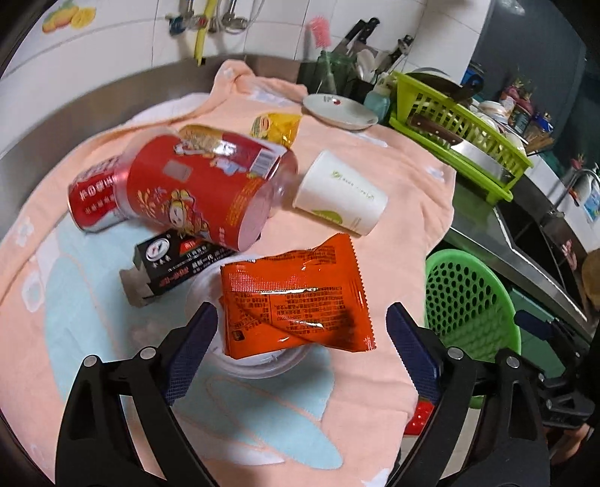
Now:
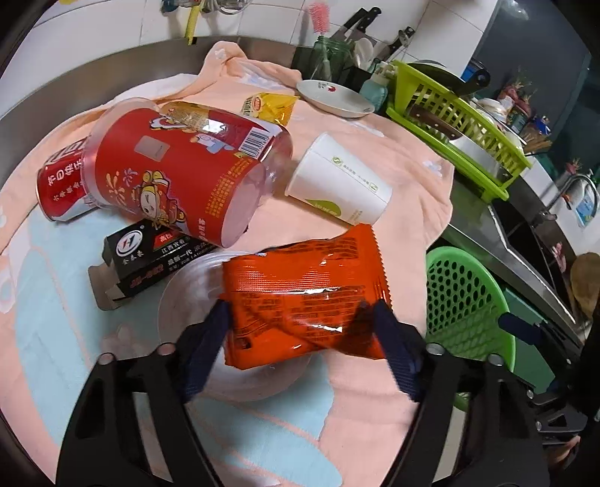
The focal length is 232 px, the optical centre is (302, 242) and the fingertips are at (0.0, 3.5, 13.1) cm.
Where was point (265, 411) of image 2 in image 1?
[272, 393]
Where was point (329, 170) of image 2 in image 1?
[330, 183]
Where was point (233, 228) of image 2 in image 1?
[248, 236]
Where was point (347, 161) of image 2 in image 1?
[346, 174]
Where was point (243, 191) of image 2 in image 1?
[255, 205]
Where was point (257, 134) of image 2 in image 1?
[265, 155]
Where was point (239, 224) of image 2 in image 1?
[252, 233]
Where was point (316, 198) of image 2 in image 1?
[319, 209]
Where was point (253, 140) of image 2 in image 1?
[262, 161]
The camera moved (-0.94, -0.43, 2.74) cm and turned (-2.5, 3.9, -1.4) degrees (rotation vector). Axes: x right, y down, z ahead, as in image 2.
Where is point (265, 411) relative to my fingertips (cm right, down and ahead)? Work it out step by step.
In image 1: (272, 393)
Lens distortion: too large to triangulate
Estimated depth ~ 11.1 cm
Right of the camera ~ -2.2 cm
Down from the camera ~ 10.3 cm
From the fingertips = (right, down, depth) - fingertips = (-2.2, 10.3, 11.1) - (0.0, 3.5, 13.1) = (-2.2, 6.8, -2.0) cm
Between the fingers? no
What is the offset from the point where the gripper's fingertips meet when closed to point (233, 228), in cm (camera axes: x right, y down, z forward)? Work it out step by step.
In image 1: (248, 236)
Lens distortion: small
With the camera's turn undone = (248, 236) rotated by (2.5, -3.9, 1.4) degrees = (231, 224)
Shift in y = 224 - 228 = -4 px, too small to triangulate
Estimated depth ~ 12.9 cm
Right of the camera = (x - centre x) * depth / focal length = (233 - 302) * 12.9 / 232 = -3.8 cm
Down from the camera = (y - centre y) * depth / focal length = (228 - 242) * 12.9 / 232 = -0.8 cm
From the fingertips = (right, down, depth) - fingertips = (-3.8, -0.8, 12.9) - (0.0, 3.5, 13.1) = (-3.8, -4.3, -0.2) cm
Between the fingers? no
